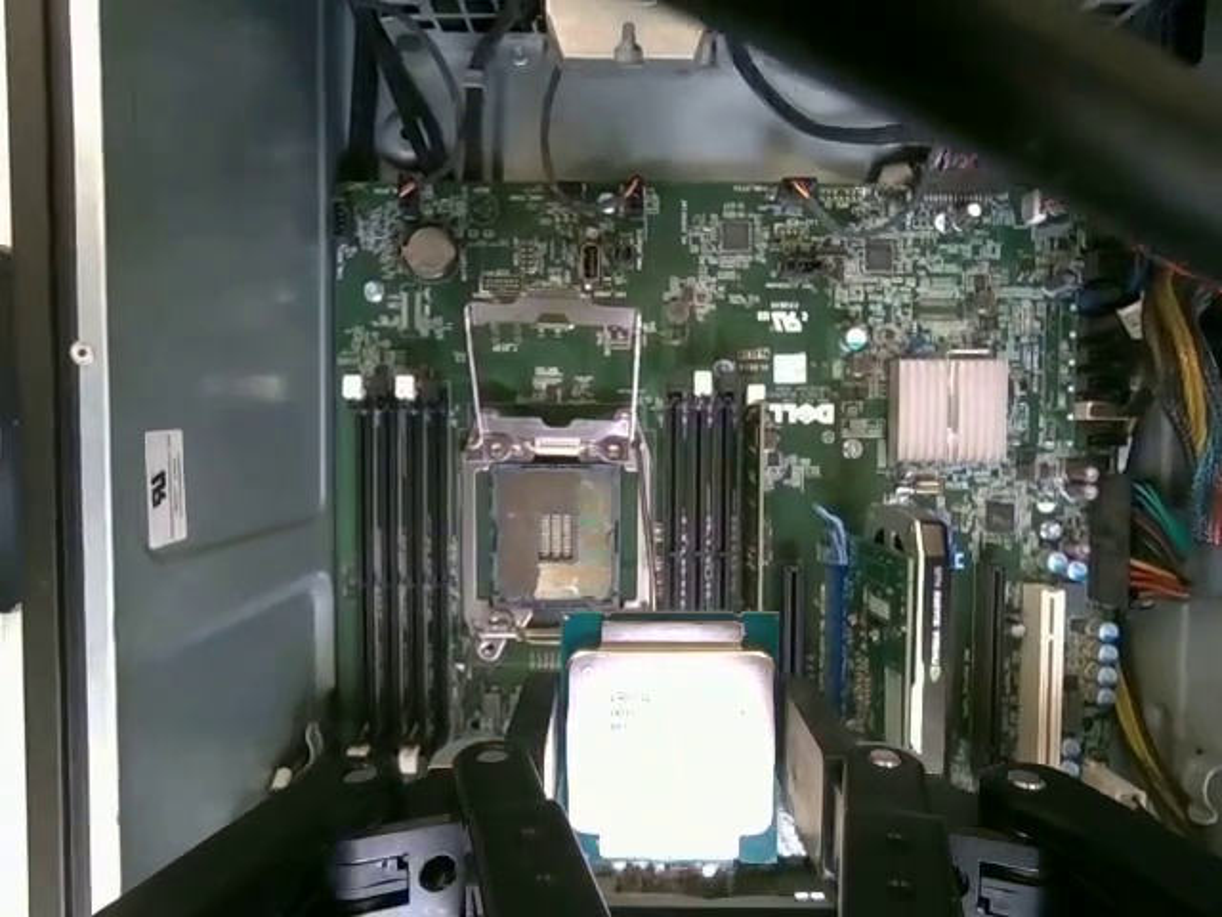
[request] Consider the ribbed heatsink. Is the socket to its right or its left in the image?
[reply] Left.
[request] Answer up or down. In the frame, which way is the socket from the motherboard near <839, 285>?
[reply] Down.
[request] The motherboard near <839, 285> doesn't move. Which way, right or left, does the socket need to travel in the image to reach it?
[reply] Right.
[request] Considering the gripper fingers open to 20 mm, is the ribbed heatsink too wide to fit between them? Reply YES or NO.
[reply] YES.
